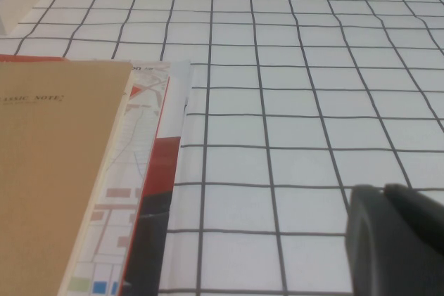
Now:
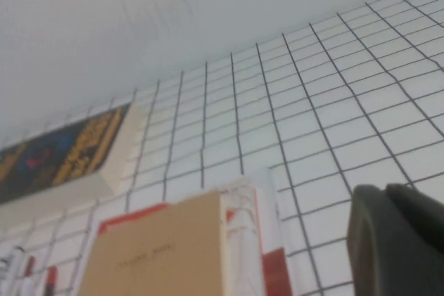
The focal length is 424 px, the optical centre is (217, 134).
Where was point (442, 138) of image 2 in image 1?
[363, 88]
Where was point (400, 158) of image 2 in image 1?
[319, 94]
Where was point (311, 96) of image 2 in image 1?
[255, 12]
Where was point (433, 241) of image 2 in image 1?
on the gripper
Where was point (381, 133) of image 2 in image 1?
[310, 67]
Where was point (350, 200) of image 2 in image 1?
[260, 115]
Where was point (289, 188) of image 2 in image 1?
[205, 88]
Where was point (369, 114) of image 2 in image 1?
[305, 47]
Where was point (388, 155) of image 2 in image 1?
[310, 88]
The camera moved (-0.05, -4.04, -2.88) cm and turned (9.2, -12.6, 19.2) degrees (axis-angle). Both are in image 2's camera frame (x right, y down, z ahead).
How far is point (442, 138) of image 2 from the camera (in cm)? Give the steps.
Match in image 1: (363, 88)
Lens distortion: small
Corrected for the turn = (363, 88) rotated by (-9.2, 12.6, -19.2) degrees = (458, 88)
Disparity in y = 88 - 138 = -50 px
Pixels from centre = 88 - 134 = -46 px
Depth = (focal length × move down - pixels from centre × move ahead) / disparity = (424 × (-4.04) - (-46) × (-2.88)) / (-50) = (-1712.96 - 132.48) / (-50) = -1845.44 / (-50) = 36.9 cm
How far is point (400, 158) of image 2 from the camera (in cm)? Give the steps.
Match in image 1: (319, 94)
Lens distortion: small
Corrected for the turn = (319, 94) rotated by (-9.2, 12.6, -19.2) degrees = (413, 111)
Disparity in y = 111 - 158 = -47 px
Pixels from centre = 111 - 134 = -23 px
Depth = (focal length × move down - pixels from centre × move ahead) / disparity = (424 × (-4.04) - (-23) × (-2.88)) / (-47) = (-1712.96 - 66.24) / (-47) = -1779.2 / (-47) = 37.9 cm
